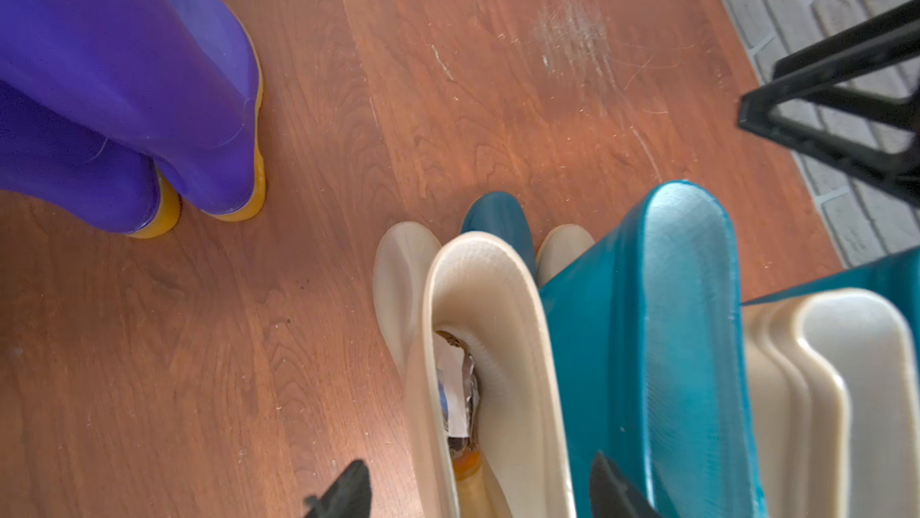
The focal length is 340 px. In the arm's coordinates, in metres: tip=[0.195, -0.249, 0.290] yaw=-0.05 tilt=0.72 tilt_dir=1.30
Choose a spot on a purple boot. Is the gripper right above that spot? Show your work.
Purple boot: at (134, 58)
Going straight down, the gripper lands at: (431, 390)
Error right in the image ≈ -0.174 m
Error up in the image ≈ 0.177 m
Image right, in the arm's axes = (cos(yaw), sin(yaw)) = (cos(-0.05), sin(-0.05)) = (0.999, -0.050)
Image up, in the arm's axes = (-sin(yaw), cos(yaw)) = (0.050, 0.999)
Move = error right × image right + error up × image up = -0.174 × (0.999, -0.050) + 0.177 × (0.050, 0.999) = (-0.165, 0.186) m
Target = tip + move = (0.195, -0.249) + (-0.165, 0.186) = (0.030, -0.063) m
Length of the move = √((-0.165)² + 0.186²) = 0.249 m
Lined up (within 0.02 m)? 0.249 ≥ 0.02, so no
